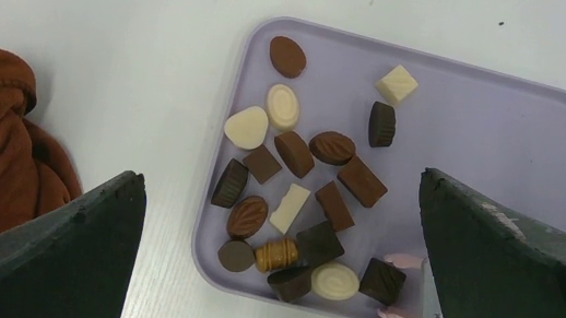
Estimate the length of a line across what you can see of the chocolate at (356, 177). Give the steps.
Physical span ≈ 3.5 cm
Edges: (345, 165), (377, 199)
Apparent span = √((377 - 345)² + (199 - 165)²) = 47 px
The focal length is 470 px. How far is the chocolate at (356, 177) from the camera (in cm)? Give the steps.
Distance from the camera = focal length · physical span / apparent span = 470 · 3.5 / 47 = 35.0 cm
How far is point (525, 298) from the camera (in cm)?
8.4
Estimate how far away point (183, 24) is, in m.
0.39
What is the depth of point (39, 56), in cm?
37.2
